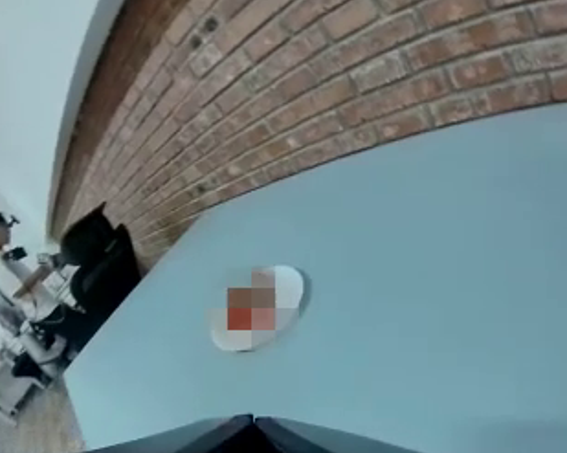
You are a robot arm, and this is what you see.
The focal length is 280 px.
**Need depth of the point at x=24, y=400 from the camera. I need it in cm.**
roughly 225.7 cm

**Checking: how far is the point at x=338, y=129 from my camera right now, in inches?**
roughly 26.0 in

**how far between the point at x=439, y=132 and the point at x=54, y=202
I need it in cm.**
roughly 264.7 cm

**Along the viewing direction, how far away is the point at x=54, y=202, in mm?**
roughly 1934 mm

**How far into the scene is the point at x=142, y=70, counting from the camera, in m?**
roughly 0.783 m

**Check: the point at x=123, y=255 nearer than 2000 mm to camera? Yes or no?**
yes

